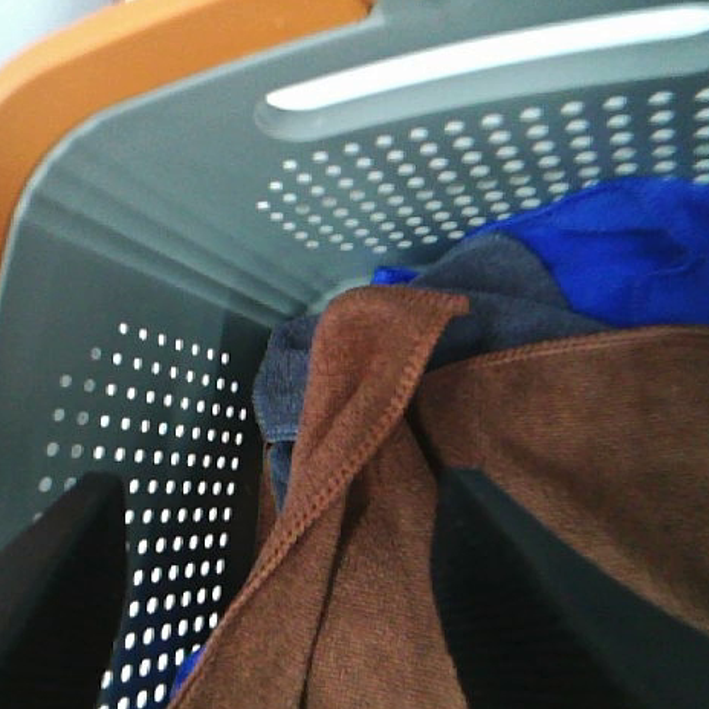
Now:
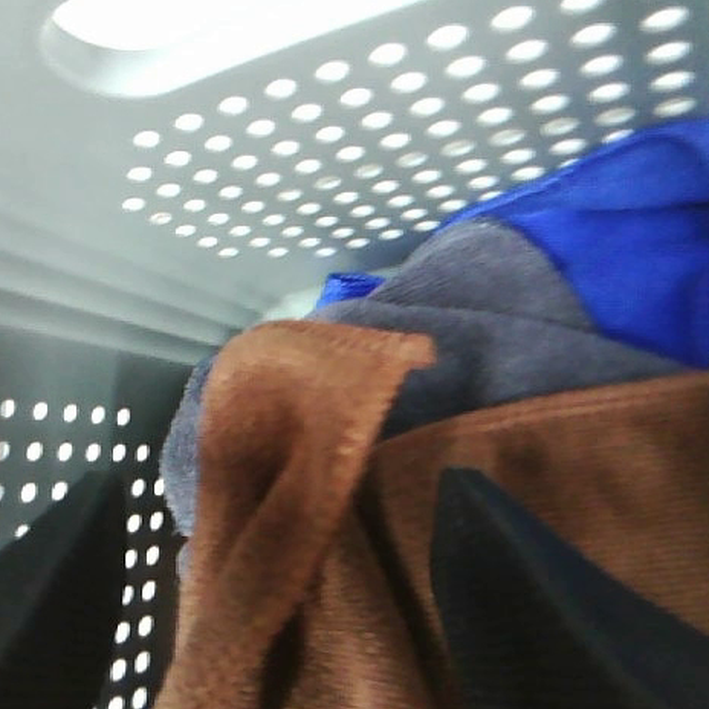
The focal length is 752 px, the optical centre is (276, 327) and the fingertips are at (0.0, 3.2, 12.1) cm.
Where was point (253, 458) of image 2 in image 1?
[347, 369]
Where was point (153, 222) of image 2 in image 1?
[271, 219]
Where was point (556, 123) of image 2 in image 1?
[553, 172]
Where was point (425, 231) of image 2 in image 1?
[455, 238]
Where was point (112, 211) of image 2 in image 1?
[248, 210]
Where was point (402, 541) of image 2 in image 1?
[433, 432]
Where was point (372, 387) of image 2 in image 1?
[431, 324]
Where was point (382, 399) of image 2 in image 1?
[437, 331]
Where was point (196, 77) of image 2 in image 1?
[335, 130]
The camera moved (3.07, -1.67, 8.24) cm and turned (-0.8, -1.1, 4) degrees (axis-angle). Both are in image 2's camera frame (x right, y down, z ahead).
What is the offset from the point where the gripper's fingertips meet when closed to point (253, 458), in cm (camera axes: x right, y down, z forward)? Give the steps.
Same point in image 1: (347, 369)
Lens distortion: small
Corrected for the turn = (347, 369) rotated by (0.8, 1.1, -4) degrees = (364, 353)
Shift in x = 364 - 253 = 111 px
Pixels from centre = 364 - 276 = 88 px
Depth = (focal length × move right - pixels from centre × move ahead) / shift = (752 × 3.07 - 88 × 8.24) / 111 = (2308.64 - 725.12) / 111 = 1583.52 / 111 = 14.3 cm
Right of the camera = (x - centre x) × depth / focal length = (253 - 276) × 14.3 / 752 = -0.4 cm
Down from the camera = (y - centre y) × depth / focal length = (458 - 327) × 14.3 / 752 = 2.5 cm
Offset = (right, down, depth) - fingertips = (-0.4, 2.5, 14.3) - (0.0, 3.2, 12.1) = (-0.4, -0.7, 2.2) cm
Would the fingertips close on that exact spot? no
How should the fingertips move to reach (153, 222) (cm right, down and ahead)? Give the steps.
Same point in image 1: (271, 219)
Lens distortion: small
Corrected for the turn = (271, 219) rotated by (0.8, 1.1, -4) degrees = (278, 208)
Shift in x = 278 - 153 = 125 px
Pixels from centre = 278 - 276 = 2 px
Depth = (focal length × move right - pixels from centre × move ahead) / shift = (752 × 3.07 - 2 × 8.24) / 125 = (2308.64 - 16.48) / 125 = 2292.16 / 125 = 18.3 cm
Right of the camera = (x - centre x) × depth / focal length = (153 - 276) × 18.3 / 752 = -3.0 cm
Down from the camera = (y - centre y) × depth / focal length = (222 - 327) × 18.3 / 752 = -2.6 cm
Offset = (right, down, depth) - fingertips = (-3.0, -2.6, 18.3) - (0.0, 3.2, 12.1) = (-3.0, -5.8, 6.2) cm
Would the fingertips close on that exact spot? no
